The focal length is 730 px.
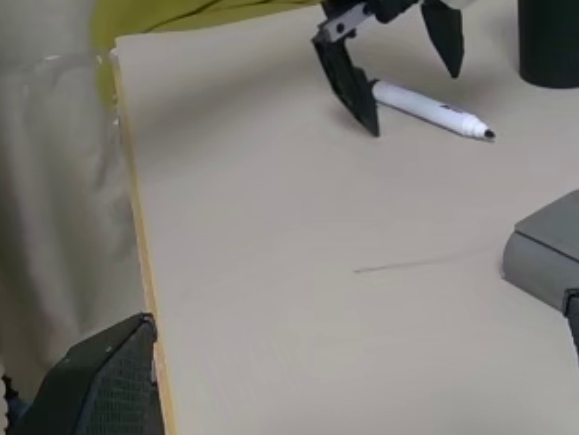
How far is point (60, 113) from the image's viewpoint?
43.58 inches

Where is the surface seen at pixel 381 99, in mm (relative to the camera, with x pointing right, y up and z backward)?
(66, 83, -521)

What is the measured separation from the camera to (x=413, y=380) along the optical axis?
29.4cm

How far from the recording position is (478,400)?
27.8cm

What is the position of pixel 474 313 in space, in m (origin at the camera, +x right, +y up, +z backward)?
(0.083, -0.043, -0.322)

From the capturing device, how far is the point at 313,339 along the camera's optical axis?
32.5cm

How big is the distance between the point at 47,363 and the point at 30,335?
0.064m

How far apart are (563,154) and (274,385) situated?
0.235 metres

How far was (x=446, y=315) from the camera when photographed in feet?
1.066

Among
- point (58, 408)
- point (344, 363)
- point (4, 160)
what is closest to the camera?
point (58, 408)

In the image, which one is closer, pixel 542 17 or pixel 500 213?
pixel 500 213

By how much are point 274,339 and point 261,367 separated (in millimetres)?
18

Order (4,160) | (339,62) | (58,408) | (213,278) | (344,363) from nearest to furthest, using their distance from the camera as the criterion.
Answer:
(58,408) → (344,363) → (213,278) → (339,62) → (4,160)

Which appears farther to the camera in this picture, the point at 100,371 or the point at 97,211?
the point at 97,211

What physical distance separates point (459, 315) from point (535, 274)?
3.8 centimetres

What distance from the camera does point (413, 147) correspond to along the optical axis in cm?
46.5

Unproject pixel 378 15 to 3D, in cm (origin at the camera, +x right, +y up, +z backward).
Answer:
(5.1, 11.5, -42.8)

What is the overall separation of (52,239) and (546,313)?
101.1cm

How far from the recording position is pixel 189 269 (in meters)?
0.392

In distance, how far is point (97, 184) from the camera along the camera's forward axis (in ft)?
3.811

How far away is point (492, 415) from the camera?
0.886 feet

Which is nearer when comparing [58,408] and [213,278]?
[58,408]

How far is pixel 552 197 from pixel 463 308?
105mm
